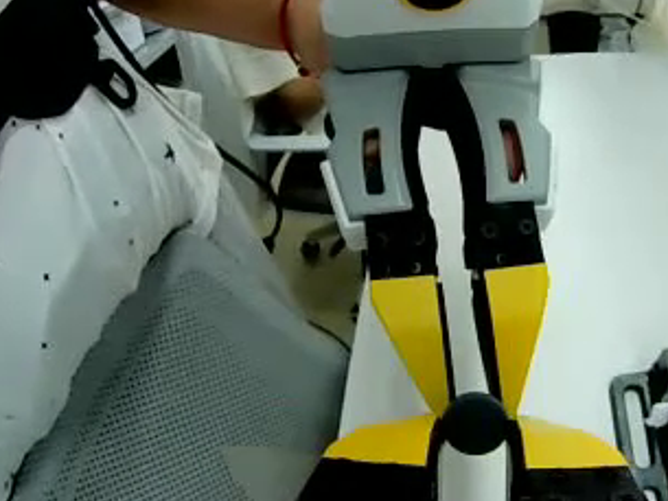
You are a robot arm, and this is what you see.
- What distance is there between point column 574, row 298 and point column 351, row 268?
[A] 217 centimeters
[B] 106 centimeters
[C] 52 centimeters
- B
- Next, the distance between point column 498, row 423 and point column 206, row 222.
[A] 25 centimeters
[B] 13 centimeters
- A
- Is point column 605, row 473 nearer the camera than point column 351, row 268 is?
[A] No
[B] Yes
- B
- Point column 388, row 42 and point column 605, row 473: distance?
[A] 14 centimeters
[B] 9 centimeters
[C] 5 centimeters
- A
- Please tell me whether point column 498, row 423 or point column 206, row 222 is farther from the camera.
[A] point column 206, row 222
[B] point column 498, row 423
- A
